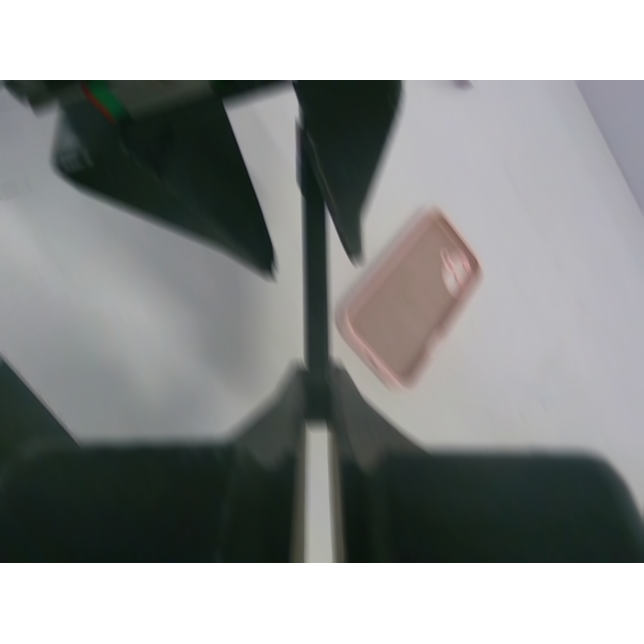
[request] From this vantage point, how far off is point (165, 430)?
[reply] Around 21.1 cm
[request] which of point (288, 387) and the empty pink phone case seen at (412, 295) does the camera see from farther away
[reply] The empty pink phone case seen at (412, 295)
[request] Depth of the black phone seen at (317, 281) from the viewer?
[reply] Around 12.3 cm
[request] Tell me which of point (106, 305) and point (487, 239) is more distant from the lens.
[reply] Point (487, 239)
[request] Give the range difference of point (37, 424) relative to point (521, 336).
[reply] Around -19.6 cm
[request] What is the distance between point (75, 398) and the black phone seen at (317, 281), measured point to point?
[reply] Around 14.9 cm
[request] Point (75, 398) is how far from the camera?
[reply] Around 19.4 cm
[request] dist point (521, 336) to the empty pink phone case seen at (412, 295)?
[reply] Around 14.2 cm
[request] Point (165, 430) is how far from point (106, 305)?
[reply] Around 7.4 cm
